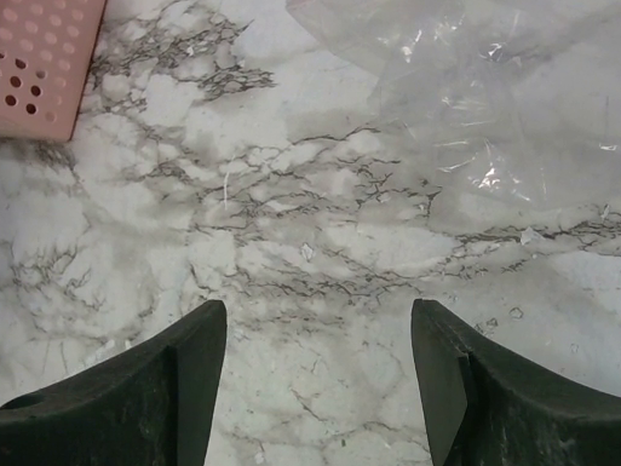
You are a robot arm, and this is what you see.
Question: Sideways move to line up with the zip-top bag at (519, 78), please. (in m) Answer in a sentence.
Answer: With respect to the gripper tips, the lateral displacement of the zip-top bag at (519, 78) is 0.100 m right.

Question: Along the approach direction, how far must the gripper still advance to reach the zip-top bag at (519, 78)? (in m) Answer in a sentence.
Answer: The approach-axis offset between the TCP and the zip-top bag at (519, 78) is 0.137 m.

